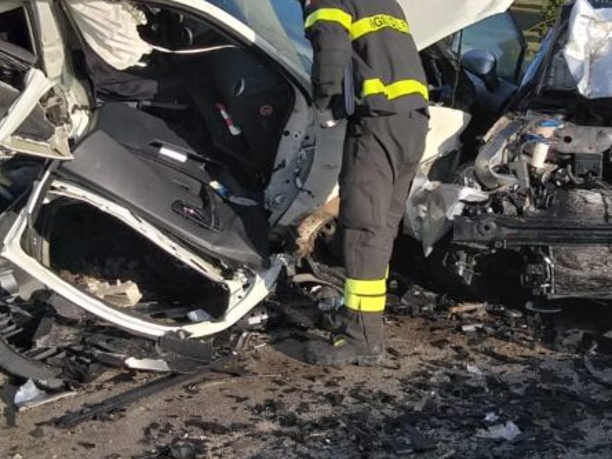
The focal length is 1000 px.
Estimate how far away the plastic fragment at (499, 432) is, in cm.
361.1
